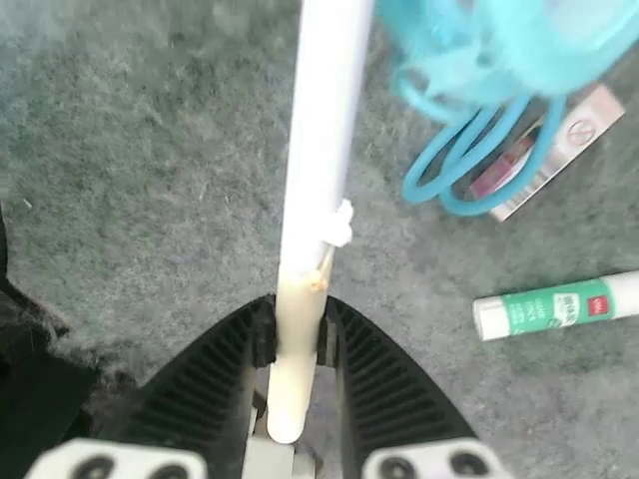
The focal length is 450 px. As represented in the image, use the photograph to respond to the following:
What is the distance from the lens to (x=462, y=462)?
7.5cm

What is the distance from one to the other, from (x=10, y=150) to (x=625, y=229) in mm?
274

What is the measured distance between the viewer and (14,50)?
17.3 cm

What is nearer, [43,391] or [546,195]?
[546,195]

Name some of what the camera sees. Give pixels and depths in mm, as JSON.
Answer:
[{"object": "white pen", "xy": [315, 150], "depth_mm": 94}, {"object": "flat packet", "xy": [559, 140], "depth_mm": 171}]

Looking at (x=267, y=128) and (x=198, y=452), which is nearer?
(x=198, y=452)

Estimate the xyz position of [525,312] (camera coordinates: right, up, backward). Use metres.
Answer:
(0.090, -0.034, -0.208)

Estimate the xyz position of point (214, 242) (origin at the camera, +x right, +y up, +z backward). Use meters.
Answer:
(-0.055, -0.001, -0.213)

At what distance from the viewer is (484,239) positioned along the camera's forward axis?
210 millimetres

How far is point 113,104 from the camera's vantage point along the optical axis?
183 millimetres

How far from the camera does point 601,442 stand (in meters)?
0.274

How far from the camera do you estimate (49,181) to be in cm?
20.0

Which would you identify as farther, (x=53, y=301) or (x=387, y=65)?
(x=53, y=301)

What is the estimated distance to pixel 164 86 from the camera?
179mm

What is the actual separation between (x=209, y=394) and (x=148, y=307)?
157 mm

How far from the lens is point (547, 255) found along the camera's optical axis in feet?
0.701

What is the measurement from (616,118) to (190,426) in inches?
6.94

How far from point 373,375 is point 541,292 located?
0.455ft
